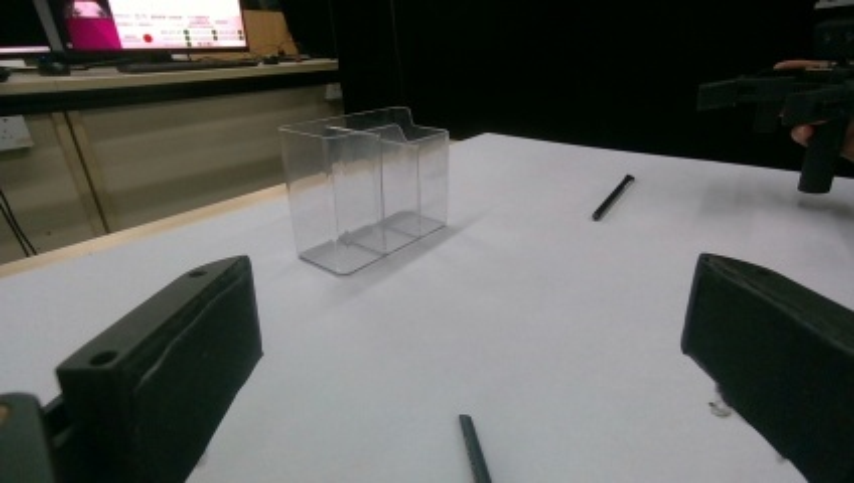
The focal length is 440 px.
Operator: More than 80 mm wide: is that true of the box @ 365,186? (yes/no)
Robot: yes
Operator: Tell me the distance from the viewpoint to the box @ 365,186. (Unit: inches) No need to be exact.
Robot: 12 in
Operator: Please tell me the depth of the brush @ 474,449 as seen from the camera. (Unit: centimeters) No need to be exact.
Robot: 18 cm
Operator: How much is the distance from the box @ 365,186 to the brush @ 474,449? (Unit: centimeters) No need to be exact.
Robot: 19 cm
